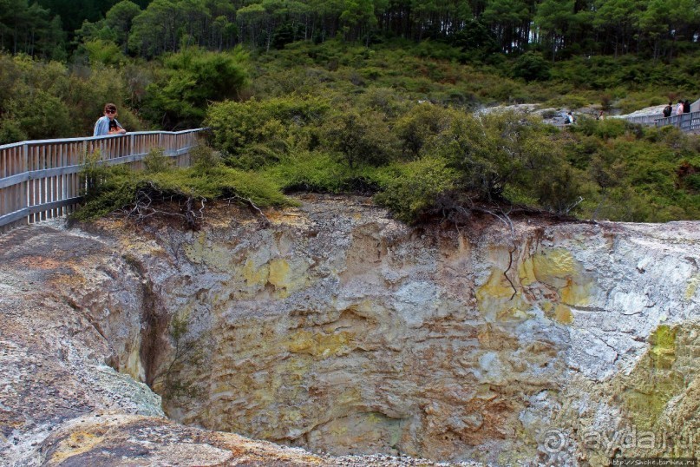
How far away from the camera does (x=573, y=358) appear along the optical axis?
10.3 metres

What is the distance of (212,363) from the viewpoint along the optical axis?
387 inches

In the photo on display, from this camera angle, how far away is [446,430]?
1110cm

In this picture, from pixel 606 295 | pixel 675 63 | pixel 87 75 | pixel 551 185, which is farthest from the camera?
pixel 675 63

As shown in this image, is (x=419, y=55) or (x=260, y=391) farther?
(x=419, y=55)

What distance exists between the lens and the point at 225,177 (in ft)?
37.2

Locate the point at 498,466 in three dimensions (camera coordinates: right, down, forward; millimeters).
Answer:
(2538, 3985, 10547)

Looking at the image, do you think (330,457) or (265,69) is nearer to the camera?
(330,457)

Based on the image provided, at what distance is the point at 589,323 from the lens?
1034cm

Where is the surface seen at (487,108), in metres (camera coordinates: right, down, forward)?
(7.75, -7.04, 34.84)

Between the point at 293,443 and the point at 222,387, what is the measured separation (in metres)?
1.80

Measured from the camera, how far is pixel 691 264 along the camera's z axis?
8.97 meters

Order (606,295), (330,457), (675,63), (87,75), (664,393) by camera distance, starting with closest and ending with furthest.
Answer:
(330,457) < (664,393) < (606,295) < (87,75) < (675,63)

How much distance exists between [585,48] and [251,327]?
55246 mm

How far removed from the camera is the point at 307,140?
48.0 ft

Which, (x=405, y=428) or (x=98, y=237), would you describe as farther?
(x=405, y=428)

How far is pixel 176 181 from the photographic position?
10.4 metres

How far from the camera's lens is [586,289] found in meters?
10.5

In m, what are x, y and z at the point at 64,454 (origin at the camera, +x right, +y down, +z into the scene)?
(-1.85, 1.43, 4.00)

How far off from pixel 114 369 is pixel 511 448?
7279 millimetres

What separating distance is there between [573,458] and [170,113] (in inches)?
577

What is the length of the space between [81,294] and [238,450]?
141 inches

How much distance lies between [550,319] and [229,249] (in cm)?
563
